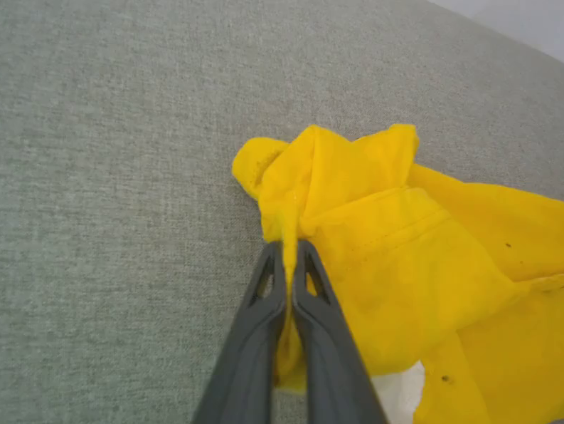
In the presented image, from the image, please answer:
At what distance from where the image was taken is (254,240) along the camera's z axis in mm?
160

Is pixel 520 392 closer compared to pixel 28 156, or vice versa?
pixel 28 156

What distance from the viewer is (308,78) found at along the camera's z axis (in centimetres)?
21.5

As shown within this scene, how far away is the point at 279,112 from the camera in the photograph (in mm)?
194

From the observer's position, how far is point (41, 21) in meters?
0.170

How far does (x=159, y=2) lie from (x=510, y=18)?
24.94 inches

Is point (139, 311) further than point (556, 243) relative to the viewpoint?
No

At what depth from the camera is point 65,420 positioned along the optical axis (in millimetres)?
122

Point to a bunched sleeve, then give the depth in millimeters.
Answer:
(340, 166), 141 millimeters

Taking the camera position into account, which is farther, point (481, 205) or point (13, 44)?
point (481, 205)

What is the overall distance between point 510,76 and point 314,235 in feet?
1.042

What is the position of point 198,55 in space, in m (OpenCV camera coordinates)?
(-0.046, -0.085, 0.193)

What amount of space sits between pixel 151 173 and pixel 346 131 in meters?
0.110

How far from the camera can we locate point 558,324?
0.666 ft

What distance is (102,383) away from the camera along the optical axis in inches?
5.03

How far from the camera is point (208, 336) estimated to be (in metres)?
0.143

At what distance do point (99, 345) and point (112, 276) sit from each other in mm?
24

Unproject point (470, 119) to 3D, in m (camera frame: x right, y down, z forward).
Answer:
(0.143, -0.070, 0.258)
